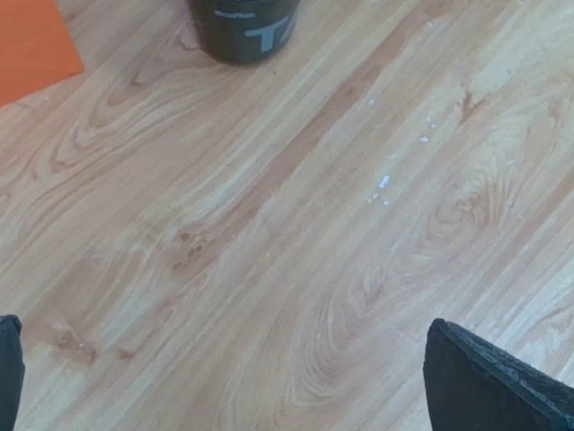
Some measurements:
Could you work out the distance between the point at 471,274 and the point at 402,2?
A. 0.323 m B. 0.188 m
B. 0.188 m
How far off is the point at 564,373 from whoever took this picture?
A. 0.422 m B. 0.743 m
A. 0.422 m
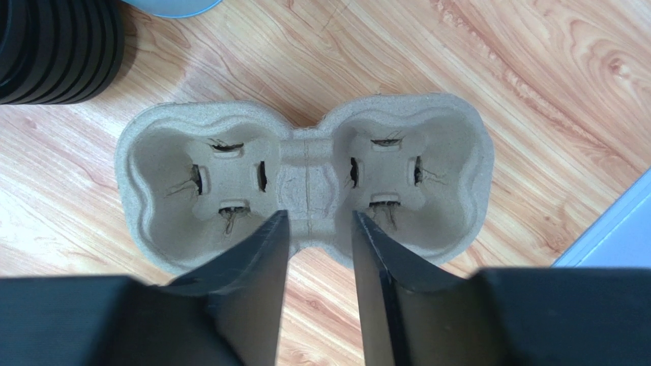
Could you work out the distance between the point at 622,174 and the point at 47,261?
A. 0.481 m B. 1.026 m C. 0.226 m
A. 0.481 m
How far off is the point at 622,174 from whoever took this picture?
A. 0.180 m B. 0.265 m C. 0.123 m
B. 0.265 m
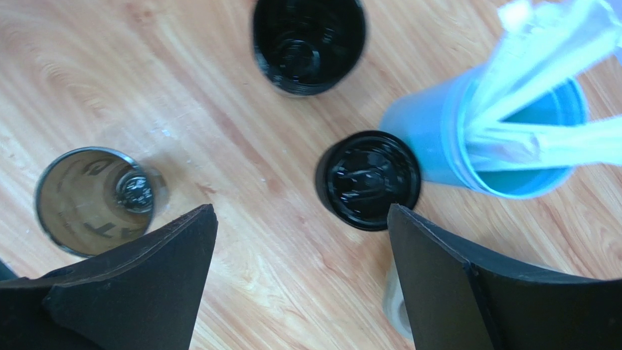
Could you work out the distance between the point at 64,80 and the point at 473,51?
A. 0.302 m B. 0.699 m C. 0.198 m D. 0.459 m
D. 0.459 m
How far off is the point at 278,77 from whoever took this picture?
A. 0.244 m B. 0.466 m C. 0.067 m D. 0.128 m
A. 0.244 m
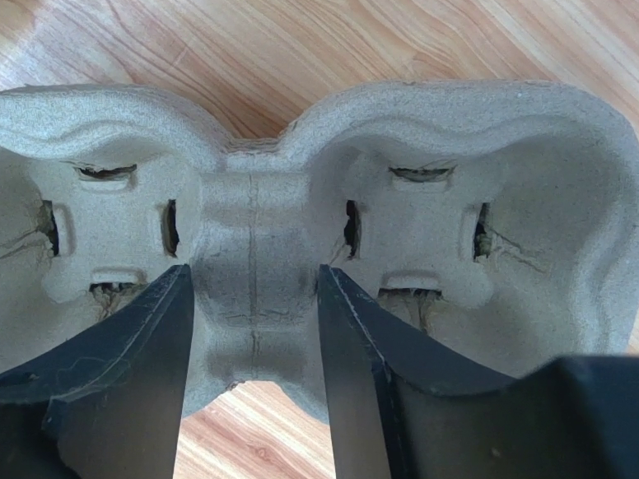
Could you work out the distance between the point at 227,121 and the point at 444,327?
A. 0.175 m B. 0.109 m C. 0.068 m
B. 0.109 m
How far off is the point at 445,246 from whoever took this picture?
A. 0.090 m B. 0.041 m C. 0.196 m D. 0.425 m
C. 0.196 m
